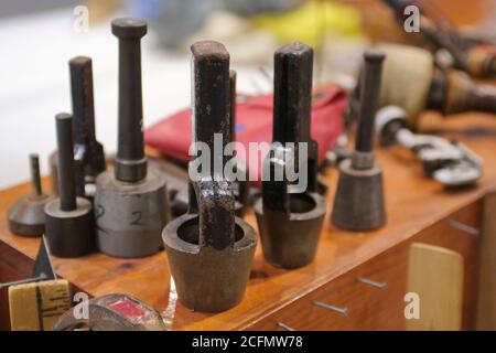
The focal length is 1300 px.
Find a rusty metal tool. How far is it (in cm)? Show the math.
Location: (211, 211)
Edges: (211, 41), (211, 310)
Apparent size = 310 - 41 = 269 px
Physical size ≈ 15.1 cm
Depth = focal length * physical size / apparent size = 1300 * 15.1 / 269 = 73.0 cm
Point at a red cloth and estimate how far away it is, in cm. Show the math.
Location: (252, 125)
Edges: (144, 138), (343, 111)
Apparent size = sqrt((343 - 144)^2 + (138 - 111)^2) = 201 px
Physical size ≈ 14.3 cm
Depth = focal length * physical size / apparent size = 1300 * 14.3 / 201 = 92.5 cm
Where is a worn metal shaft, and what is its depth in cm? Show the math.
Location: (130, 100)
Edges: (129, 19), (131, 181)
Apparent size = sqrt((131 - 129)^2 + (181 - 19)^2) = 162 px
Physical size ≈ 9.8 cm
Depth = focal length * physical size / apparent size = 1300 * 9.8 / 162 = 78.6 cm
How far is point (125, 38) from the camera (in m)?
0.768
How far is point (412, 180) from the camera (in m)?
0.962
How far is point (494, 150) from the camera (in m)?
1.026
